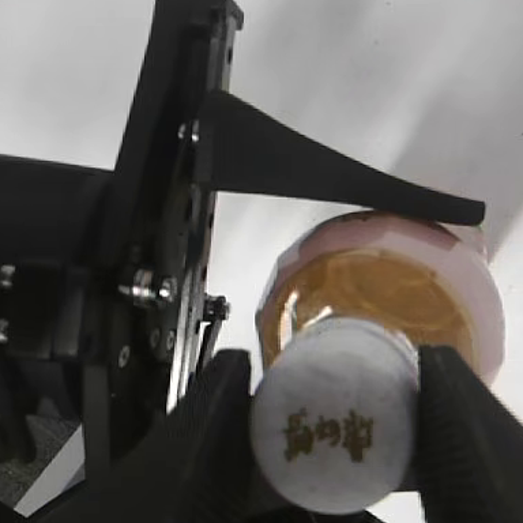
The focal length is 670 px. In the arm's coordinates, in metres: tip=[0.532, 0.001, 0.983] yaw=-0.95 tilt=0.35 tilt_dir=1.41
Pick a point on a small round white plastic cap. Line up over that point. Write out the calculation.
Small round white plastic cap: pixel (333, 432)
Going straight down, the gripper lands at: (337, 400)
Gap right in the picture ≈ 0.002 m
Gap up in the picture ≈ -0.001 m
Picture right, in the arm's axes = (cos(yaw), sin(yaw)) = (cos(-0.95), sin(-0.95)) = (0.582, -0.813)
Picture up, in the arm's axes = (-sin(yaw), cos(yaw)) = (0.813, 0.582)
Move = gap right × picture right + gap up × picture up = 0.002 × (0.582, -0.813) + (-0.001) × (0.813, 0.582) = (0.000, -0.002) m
Goal = tip + move = (0.532, 0.001) + (0.000, -0.002) = (0.532, -0.001) m
Length of the move = √(0.000² + (-0.002)²) = 0.002 m
Lined up already (within 0.02 m)? 0.002 < 0.02, so yes
